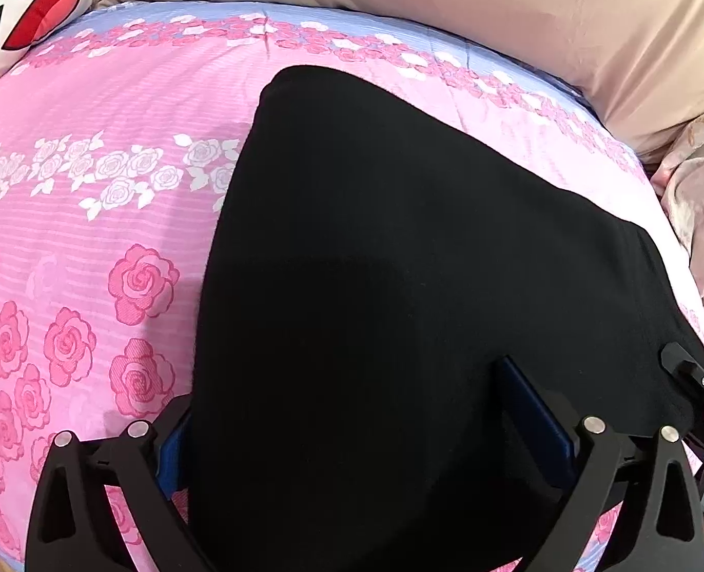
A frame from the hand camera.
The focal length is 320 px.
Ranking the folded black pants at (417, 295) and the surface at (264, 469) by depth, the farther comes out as the folded black pants at (417, 295).
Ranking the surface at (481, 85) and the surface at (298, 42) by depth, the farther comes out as the surface at (481, 85).
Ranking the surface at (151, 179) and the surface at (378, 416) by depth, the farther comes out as the surface at (151, 179).
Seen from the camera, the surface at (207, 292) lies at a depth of 9.5 cm.
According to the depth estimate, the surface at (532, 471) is 9.2 cm from the camera.
